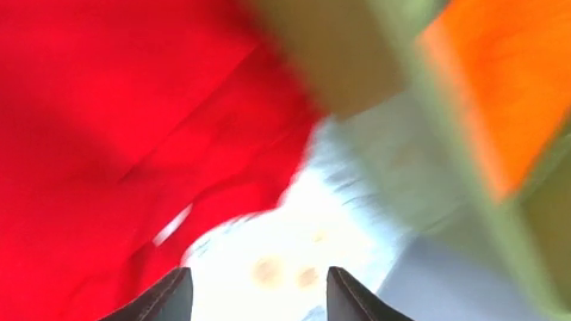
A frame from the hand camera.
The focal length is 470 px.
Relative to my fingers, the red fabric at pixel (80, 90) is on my left.
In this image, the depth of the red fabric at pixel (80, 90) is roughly 27.1 cm.
